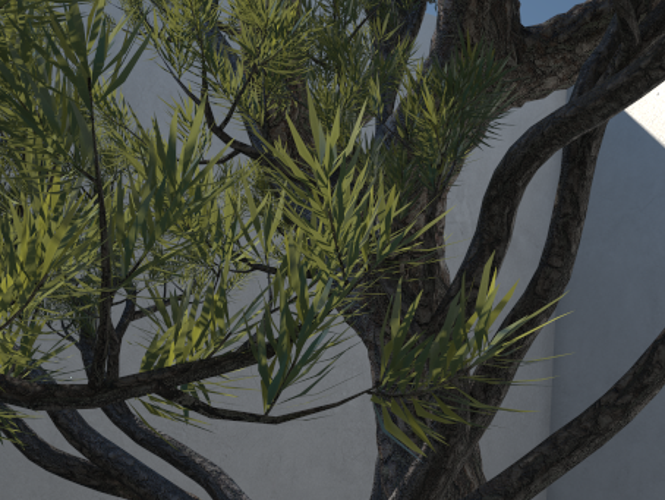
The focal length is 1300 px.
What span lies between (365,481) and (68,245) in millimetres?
4714

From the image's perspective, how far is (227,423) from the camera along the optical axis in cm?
463

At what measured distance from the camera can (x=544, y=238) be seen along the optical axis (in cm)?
565

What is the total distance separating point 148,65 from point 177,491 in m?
3.11

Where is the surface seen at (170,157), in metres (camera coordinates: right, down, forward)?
(-0.04, -0.02, 0.36)

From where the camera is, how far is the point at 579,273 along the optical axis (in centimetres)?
558

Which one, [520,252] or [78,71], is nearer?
[78,71]

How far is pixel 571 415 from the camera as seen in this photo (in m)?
5.49

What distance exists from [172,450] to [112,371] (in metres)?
0.14

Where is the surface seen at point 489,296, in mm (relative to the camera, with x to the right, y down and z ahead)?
(39, 11, 319)

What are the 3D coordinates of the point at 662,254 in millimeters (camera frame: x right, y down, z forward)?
(1334, 15, 5227)

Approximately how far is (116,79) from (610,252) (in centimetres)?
526

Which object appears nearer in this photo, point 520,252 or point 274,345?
point 274,345

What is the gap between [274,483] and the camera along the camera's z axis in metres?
4.72

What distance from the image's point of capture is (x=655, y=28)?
0.83 meters

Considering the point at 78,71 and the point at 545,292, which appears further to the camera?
the point at 545,292

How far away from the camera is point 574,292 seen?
5.58 m

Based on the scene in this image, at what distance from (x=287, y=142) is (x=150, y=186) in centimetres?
96

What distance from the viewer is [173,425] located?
14.7ft

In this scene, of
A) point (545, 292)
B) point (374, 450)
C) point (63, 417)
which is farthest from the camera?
point (374, 450)

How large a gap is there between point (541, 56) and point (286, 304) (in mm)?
1053

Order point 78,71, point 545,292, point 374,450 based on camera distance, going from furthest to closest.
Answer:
1. point 374,450
2. point 545,292
3. point 78,71

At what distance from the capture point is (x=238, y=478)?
4.63 m
